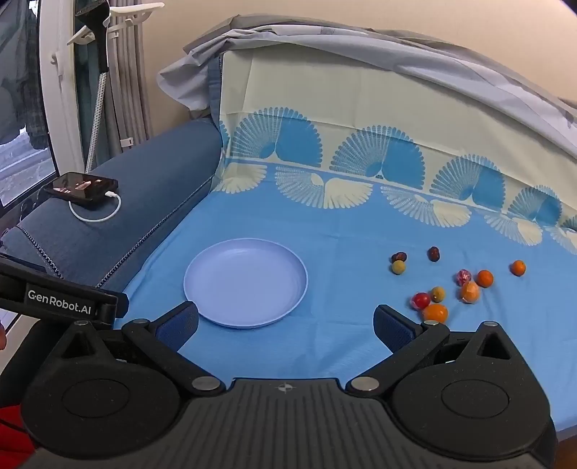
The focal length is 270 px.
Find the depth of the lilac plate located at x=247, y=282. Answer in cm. 43.8cm
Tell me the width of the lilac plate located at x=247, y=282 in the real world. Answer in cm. 19.8cm
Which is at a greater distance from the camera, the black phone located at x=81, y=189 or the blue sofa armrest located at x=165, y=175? the blue sofa armrest
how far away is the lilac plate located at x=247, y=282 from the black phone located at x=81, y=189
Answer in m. 0.334m
